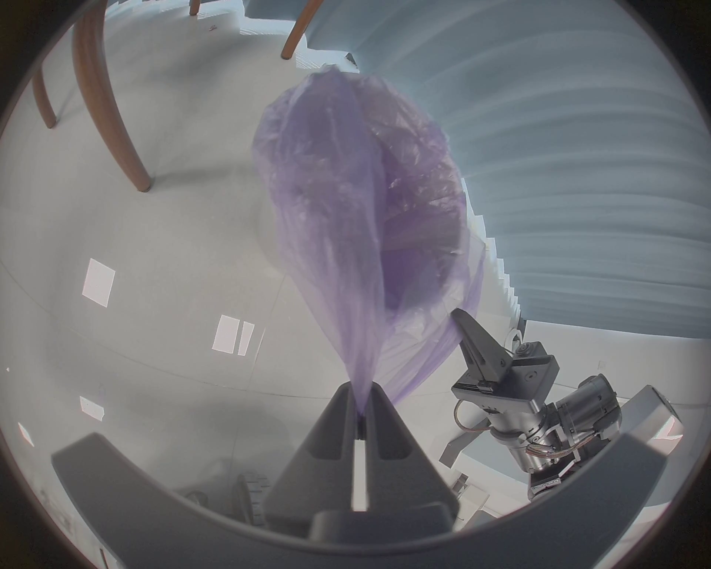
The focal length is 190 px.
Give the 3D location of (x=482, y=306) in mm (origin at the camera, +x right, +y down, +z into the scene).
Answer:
(633, 99, 847)

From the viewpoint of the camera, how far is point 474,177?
1.887ft

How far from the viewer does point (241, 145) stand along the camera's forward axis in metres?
0.261

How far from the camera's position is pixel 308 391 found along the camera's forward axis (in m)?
0.363

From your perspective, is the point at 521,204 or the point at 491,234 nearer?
the point at 521,204

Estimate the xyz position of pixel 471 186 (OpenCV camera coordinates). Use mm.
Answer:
(453, -387, 622)

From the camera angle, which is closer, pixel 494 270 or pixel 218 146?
pixel 218 146

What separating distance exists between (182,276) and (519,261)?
1.331 m

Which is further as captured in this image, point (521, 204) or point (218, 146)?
point (521, 204)

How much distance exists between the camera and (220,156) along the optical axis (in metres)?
0.244

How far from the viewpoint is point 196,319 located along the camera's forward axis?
24.8 centimetres

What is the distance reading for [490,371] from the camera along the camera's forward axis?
0.513 ft

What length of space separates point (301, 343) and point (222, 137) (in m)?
0.409

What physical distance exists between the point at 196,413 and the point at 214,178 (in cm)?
40.8

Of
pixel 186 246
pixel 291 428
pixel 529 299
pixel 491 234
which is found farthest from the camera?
pixel 529 299

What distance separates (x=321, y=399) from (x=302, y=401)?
0.044m

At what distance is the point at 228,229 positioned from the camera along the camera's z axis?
0.269 meters

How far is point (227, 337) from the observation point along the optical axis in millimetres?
277

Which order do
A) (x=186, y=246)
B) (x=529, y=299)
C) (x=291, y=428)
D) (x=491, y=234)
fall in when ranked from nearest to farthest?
(x=186, y=246)
(x=291, y=428)
(x=491, y=234)
(x=529, y=299)

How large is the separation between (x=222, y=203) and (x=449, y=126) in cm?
61.8

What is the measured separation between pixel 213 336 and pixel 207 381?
8.3 cm

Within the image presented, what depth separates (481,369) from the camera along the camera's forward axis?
170mm

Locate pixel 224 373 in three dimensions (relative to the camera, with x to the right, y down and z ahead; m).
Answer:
(-0.226, 0.149, 0.273)
